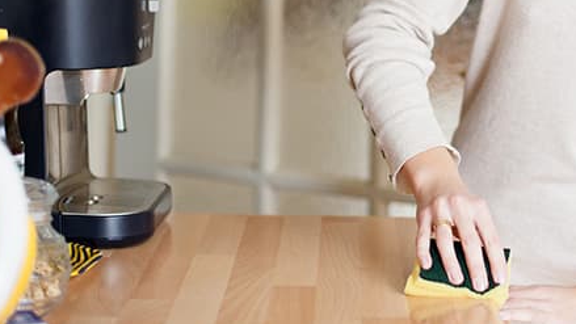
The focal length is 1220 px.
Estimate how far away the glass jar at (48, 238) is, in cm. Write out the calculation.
Edges: (48, 182), (45, 315)
Real span ≈ 11.9 cm
Span in pixels = √((48 − 45)² + (315 − 182)²) = 133 px
Depth = focal length × real span ÷ span in pixels = 1220 × 11.9 ÷ 133 = 109.2 cm
